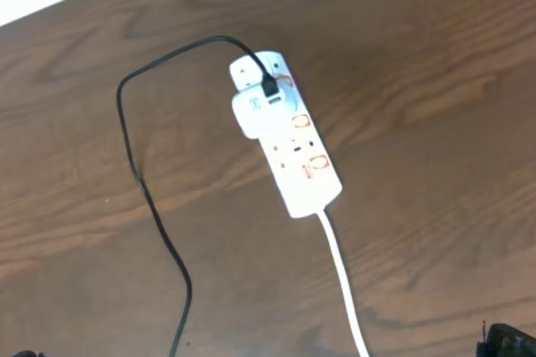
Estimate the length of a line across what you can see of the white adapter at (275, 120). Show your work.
Physical span: about 21.0 cm
Endpoints: (245, 55), (318, 212)
Apparent span = sqrt((318 - 245)^2 + (212 - 55)^2) = 173 px
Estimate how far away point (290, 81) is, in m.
0.52
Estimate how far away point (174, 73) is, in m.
0.56
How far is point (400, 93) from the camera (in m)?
0.52
